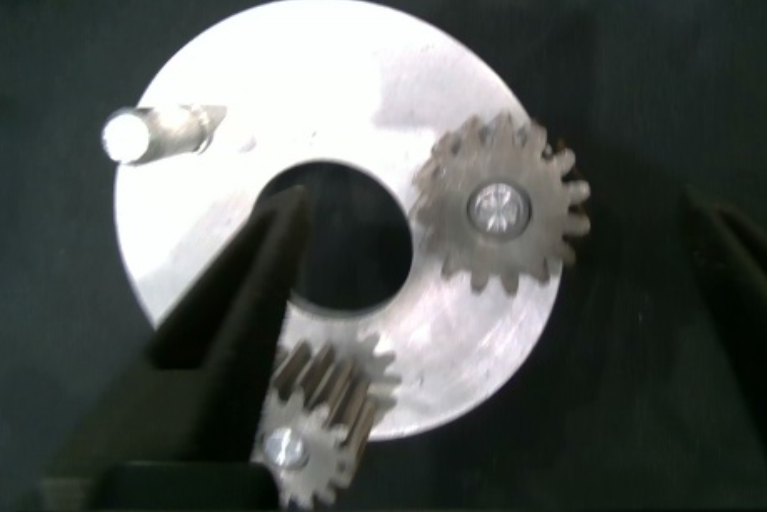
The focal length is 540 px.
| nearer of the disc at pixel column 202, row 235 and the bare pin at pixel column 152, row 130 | bare pin |
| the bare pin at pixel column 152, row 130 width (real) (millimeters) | 13 |
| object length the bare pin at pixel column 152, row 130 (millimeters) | 30 |
